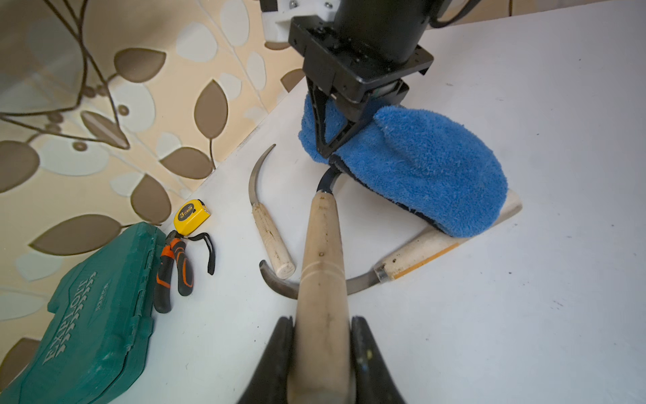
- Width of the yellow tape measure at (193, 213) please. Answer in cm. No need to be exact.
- 6 centimetres or so.
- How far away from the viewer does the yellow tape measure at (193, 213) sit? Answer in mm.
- The yellow tape measure at (193, 213) sits about 395 millimetres away.
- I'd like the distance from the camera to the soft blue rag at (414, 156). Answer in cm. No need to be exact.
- Maybe 17 centimetres.
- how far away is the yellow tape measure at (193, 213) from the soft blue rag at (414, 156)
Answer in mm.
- Approximately 372 millimetres.
